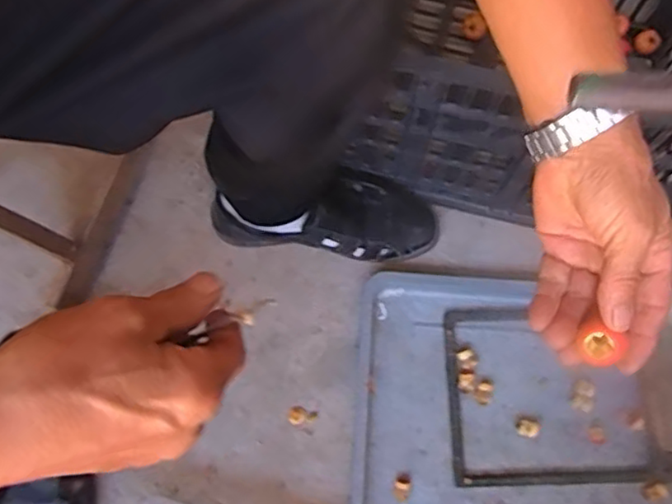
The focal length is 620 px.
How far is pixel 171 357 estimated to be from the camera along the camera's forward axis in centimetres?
25.2

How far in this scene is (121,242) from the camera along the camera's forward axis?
751 mm

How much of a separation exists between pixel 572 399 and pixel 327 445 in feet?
0.894

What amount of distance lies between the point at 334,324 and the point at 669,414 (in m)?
0.376

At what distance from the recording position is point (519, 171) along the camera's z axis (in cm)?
67.6

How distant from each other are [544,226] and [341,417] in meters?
0.367

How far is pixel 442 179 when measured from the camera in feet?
2.442

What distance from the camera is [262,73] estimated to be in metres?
0.331

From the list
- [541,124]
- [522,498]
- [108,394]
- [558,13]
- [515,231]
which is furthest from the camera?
[515,231]

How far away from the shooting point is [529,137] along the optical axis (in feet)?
1.243

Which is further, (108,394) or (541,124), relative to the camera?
(541,124)

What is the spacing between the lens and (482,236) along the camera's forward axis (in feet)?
2.499

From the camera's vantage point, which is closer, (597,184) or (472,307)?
(597,184)

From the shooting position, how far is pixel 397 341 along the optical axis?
2.329ft

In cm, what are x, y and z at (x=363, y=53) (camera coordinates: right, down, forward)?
(1.4, -10.1, 32.2)

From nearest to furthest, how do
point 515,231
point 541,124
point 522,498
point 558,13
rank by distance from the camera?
1. point 558,13
2. point 541,124
3. point 522,498
4. point 515,231

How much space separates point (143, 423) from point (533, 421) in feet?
1.750

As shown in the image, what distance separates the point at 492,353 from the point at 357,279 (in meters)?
0.177

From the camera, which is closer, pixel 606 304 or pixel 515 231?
pixel 606 304

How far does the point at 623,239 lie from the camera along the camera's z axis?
1.167 ft

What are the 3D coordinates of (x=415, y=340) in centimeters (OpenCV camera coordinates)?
(9.2, 10.2, 71.1)

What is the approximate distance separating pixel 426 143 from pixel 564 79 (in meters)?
0.331

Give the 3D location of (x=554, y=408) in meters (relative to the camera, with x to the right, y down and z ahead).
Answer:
(0.241, 0.172, 0.682)
